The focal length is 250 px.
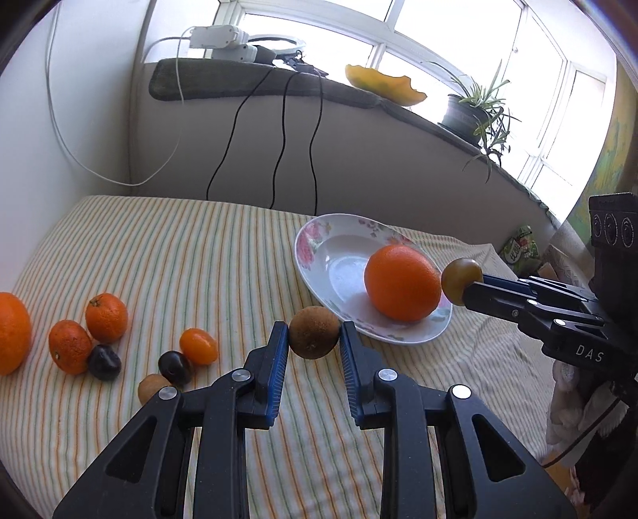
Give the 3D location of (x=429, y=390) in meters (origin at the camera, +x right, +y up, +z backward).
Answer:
(0.040, -0.043, -0.070)

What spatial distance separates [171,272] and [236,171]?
0.276m

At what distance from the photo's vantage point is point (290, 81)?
32.5cm

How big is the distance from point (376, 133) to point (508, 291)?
0.409 metres

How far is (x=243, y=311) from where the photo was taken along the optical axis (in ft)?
0.636

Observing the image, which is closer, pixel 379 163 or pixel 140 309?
pixel 140 309

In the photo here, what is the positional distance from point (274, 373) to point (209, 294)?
0.139 metres

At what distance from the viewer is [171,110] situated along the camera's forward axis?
31.4 centimetres

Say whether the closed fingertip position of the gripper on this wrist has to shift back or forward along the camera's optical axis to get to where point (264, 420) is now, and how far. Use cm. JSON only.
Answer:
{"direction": "back", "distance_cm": 6.5}

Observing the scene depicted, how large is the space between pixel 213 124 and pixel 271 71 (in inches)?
5.34

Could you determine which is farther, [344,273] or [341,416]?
[344,273]

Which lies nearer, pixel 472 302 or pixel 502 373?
pixel 472 302

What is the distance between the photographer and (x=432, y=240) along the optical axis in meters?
0.390

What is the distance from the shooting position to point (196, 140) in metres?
0.358

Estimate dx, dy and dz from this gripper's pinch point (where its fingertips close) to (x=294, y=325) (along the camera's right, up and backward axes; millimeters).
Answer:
(-9, 7, 17)

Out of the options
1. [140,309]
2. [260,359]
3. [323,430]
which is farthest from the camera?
[140,309]

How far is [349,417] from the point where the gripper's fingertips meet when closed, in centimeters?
7.9

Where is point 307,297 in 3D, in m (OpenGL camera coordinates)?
(-0.006, -0.029, -0.226)

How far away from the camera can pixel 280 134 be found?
382 mm

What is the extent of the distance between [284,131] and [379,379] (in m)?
0.415

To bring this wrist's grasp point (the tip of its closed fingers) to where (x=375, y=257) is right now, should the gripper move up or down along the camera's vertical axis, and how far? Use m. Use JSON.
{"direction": "up", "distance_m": 0.042}

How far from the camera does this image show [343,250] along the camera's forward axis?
0.908 feet

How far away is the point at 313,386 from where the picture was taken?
0.534 feet

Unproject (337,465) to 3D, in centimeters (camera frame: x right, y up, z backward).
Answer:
(1.5, -12.8, -11.9)

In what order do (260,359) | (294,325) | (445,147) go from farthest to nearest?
(445,147)
(294,325)
(260,359)

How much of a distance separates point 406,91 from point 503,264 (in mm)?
417

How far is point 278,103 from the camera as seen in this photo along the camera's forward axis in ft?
1.134
